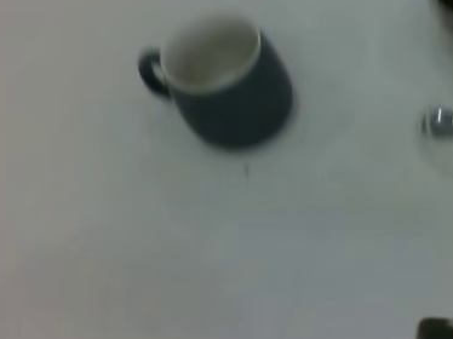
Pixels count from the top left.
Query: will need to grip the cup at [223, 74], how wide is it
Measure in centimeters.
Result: 8.8 centimeters
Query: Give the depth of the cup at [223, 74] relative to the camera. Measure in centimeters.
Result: 59.0 centimeters
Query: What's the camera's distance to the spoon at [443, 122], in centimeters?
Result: 57.4 centimeters
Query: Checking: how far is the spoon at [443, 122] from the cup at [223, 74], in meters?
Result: 0.179 meters
